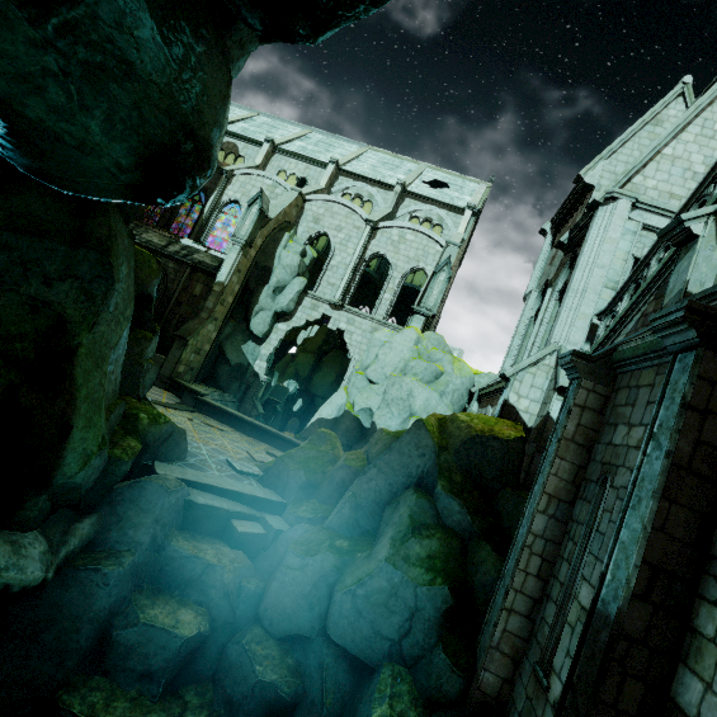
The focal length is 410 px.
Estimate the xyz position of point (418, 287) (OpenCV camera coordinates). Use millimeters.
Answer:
(6045, -7219, 40561)

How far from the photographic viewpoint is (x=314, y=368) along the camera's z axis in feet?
135

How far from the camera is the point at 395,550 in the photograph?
8.09 meters

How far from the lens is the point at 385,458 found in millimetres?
10160

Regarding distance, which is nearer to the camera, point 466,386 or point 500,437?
point 500,437

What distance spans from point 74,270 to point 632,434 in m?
9.80

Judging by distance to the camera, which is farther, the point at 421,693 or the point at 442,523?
the point at 442,523

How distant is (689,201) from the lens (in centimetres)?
892

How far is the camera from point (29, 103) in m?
4.75

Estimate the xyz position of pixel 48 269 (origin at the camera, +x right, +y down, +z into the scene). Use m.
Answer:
(-5.40, -1.56, 7.14)

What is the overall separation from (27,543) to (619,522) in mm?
8590

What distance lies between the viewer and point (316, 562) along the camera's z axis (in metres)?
8.79

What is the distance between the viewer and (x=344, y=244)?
28611mm

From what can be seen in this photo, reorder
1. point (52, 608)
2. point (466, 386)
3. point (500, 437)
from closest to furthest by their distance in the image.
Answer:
point (52, 608) < point (500, 437) < point (466, 386)

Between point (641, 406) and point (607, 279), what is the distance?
7817 millimetres

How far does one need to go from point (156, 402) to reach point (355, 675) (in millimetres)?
13980

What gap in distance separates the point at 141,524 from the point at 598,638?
8248mm

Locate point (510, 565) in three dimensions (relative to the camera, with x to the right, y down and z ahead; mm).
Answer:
(2694, 3636, 7258)

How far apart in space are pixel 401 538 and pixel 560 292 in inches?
464

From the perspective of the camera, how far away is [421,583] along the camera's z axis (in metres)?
7.69

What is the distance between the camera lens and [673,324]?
446 centimetres

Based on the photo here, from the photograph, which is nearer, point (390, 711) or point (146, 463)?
point (390, 711)

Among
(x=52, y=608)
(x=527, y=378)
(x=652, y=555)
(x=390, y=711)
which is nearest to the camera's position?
(x=652, y=555)
